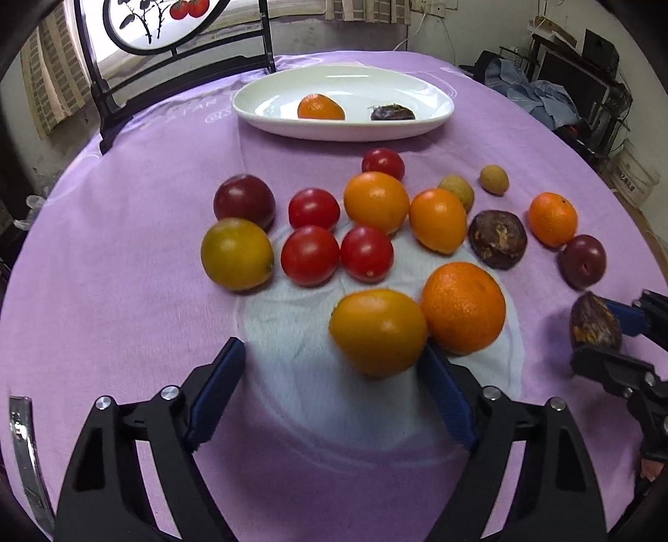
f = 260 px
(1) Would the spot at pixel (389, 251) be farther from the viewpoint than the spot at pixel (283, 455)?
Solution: Yes.
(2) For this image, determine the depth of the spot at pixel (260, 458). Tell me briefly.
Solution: The camera is 91 millimetres from the spot at pixel (260, 458).
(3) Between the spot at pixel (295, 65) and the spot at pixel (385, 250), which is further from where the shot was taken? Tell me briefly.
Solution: The spot at pixel (295, 65), it's more distant.
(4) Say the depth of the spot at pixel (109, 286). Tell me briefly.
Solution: Close to 140 millimetres.
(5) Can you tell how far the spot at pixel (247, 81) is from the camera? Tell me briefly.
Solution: It's about 353 millimetres away.
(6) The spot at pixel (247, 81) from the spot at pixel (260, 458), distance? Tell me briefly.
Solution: Just about 521 millimetres.
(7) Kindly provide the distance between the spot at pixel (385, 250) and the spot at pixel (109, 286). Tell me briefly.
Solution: Approximately 196 millimetres.
